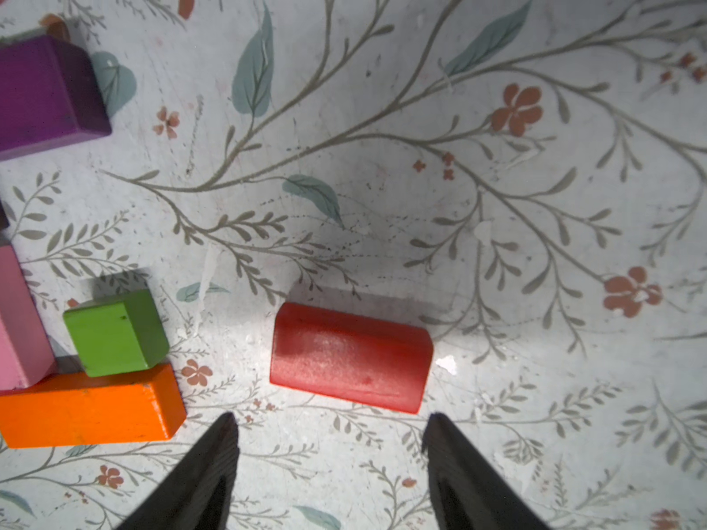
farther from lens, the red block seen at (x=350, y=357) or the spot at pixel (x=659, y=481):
The spot at pixel (x=659, y=481)
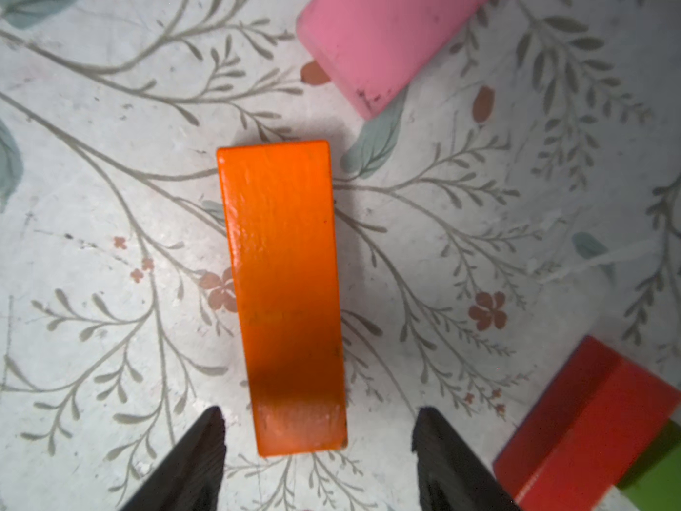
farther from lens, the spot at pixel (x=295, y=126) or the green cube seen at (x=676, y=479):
The green cube seen at (x=676, y=479)
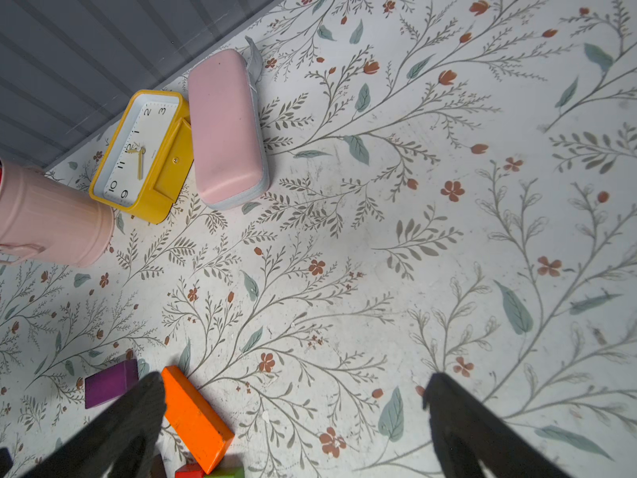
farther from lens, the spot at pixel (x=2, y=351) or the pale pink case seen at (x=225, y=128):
The spot at pixel (x=2, y=351)
